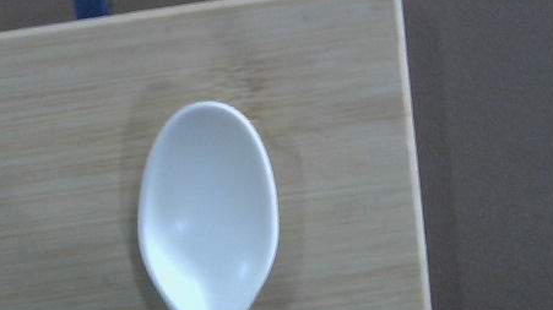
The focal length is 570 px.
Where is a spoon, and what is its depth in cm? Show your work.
Pixel: (207, 244)
Edge pixels: (146, 270), (270, 270)
Apparent size = 270 − 146 = 124 px
Physical size ≈ 3.0 cm
Depth = focal length × physical size ÷ apparent size = 570 × 3.0 ÷ 124 = 13.8 cm
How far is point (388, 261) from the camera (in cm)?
14.5
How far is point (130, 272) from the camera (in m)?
0.145
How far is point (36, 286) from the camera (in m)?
0.146
